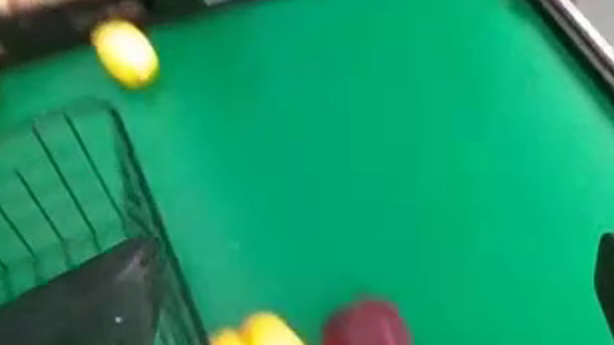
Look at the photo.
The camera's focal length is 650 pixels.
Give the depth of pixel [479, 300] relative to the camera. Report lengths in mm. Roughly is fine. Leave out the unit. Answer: 506
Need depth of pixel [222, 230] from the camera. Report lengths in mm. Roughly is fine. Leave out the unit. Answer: 556
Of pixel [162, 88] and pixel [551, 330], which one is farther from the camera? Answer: pixel [162, 88]
